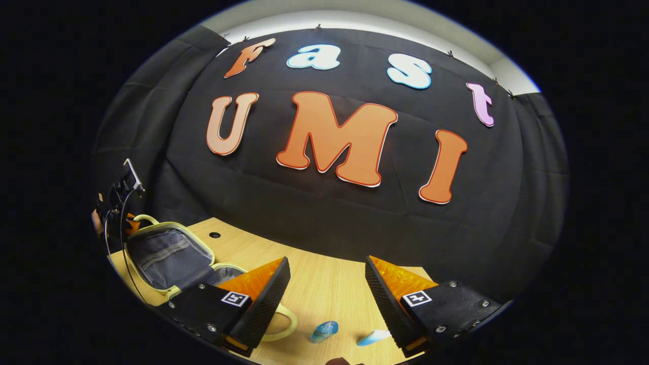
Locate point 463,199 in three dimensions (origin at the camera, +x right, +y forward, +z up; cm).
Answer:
(54.1, 48.5, -6.0)

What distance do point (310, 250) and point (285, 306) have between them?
0.325 meters

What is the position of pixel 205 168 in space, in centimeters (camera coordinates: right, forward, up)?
(-56.3, 59.4, 9.8)

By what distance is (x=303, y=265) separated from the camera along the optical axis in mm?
550

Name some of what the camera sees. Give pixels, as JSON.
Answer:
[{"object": "small blue bottle", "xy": [322, 330]}, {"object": "blue-and-white tube", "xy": [373, 337]}]

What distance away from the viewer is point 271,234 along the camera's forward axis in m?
0.638

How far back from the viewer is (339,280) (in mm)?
501

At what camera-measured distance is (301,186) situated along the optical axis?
1.822 feet

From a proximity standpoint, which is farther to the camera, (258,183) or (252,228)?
(252,228)

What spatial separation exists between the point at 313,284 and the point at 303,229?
238 millimetres

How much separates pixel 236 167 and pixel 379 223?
591mm

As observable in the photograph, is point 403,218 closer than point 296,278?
No

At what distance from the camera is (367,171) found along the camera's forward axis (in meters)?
0.507

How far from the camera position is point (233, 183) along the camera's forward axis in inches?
23.19

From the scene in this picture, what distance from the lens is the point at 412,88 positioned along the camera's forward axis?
435 millimetres

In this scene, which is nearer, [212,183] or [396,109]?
[396,109]

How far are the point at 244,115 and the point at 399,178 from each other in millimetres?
627

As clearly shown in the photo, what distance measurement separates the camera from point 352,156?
0.504m
